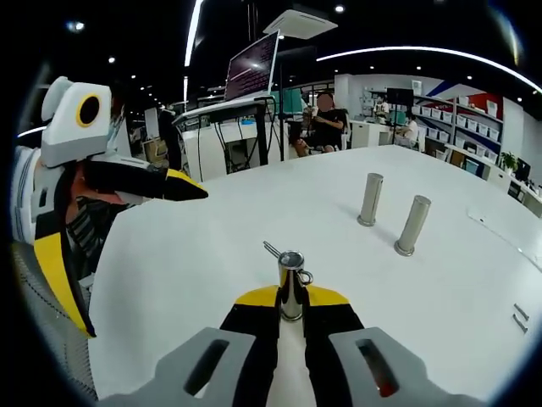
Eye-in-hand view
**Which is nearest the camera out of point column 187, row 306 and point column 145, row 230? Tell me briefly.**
Point column 187, row 306 is closer to the camera.

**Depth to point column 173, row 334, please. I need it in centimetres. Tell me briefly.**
Maybe 9.4 cm.

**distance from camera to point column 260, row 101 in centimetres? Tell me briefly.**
41.6 cm.

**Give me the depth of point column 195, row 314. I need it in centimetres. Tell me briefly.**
Close to 11.4 cm.

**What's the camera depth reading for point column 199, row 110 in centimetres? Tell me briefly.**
It's 33.4 cm away.

